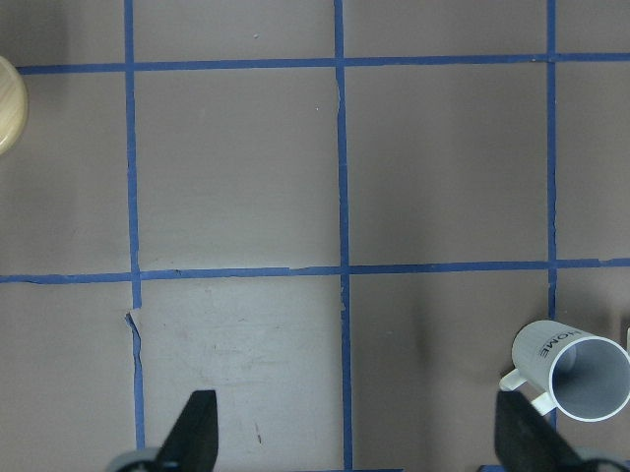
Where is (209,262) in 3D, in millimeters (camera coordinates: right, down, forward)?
(-127, 31, 525)

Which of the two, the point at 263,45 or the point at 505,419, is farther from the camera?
the point at 263,45

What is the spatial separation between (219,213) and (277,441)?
0.895 feet

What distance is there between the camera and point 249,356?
52.8 centimetres

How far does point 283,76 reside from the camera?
52.2 cm

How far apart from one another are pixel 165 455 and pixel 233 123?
455 millimetres

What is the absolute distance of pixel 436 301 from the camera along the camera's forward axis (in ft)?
1.735

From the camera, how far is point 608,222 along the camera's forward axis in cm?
52.9

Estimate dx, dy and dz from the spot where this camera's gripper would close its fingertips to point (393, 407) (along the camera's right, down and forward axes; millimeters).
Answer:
(74, 143, 370)

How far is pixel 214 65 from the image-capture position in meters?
0.521

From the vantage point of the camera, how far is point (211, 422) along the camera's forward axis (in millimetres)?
138

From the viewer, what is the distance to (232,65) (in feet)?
1.711

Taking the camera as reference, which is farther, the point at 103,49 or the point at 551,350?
the point at 103,49

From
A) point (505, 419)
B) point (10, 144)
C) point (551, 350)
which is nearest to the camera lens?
point (505, 419)

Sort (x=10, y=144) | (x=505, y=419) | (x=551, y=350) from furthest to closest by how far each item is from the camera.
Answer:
(x=10, y=144), (x=551, y=350), (x=505, y=419)

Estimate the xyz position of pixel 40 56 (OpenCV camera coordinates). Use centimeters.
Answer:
(-31.9, -20.5, 51.9)

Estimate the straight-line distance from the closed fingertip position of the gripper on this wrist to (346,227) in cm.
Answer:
37.2

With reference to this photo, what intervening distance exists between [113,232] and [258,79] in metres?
0.242

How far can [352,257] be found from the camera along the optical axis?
0.527 metres

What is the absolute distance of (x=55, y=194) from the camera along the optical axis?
0.522m

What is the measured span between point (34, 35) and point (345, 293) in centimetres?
46.3

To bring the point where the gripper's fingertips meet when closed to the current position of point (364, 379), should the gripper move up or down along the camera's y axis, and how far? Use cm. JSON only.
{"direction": "down", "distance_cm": 10.9}

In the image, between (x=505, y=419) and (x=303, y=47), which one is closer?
(x=505, y=419)

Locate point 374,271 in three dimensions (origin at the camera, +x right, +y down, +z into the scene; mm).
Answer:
(64, 42, 527)

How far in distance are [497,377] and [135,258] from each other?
17.44 inches

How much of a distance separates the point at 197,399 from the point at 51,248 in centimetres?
47.4

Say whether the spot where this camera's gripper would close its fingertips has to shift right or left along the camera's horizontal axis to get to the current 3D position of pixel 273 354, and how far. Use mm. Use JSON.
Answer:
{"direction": "left", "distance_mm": 65}
